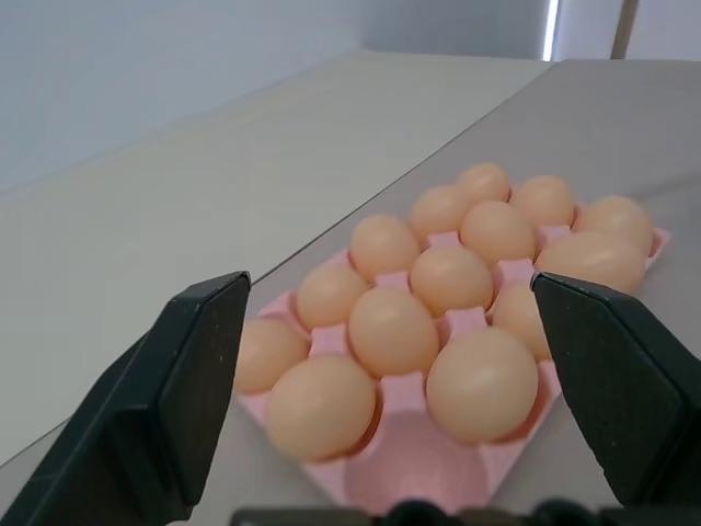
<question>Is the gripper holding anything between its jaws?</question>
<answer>No, its jaws are open and do not appear to be gripping anything.</answer>
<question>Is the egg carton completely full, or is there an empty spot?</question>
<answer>It is not completely full, as the cup nearest the camera is empty.</answer>
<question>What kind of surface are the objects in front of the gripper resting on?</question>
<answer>They are resting on a plain, smooth grey surface.</answer>
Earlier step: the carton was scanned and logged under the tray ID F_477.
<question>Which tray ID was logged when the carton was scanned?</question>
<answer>F_477</answer>
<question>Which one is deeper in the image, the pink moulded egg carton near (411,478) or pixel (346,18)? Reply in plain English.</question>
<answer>Checking pixel (346,18) against the pink moulded egg carton near (411,478), the farther from the camera turns out to be pixel (346,18).</answer>
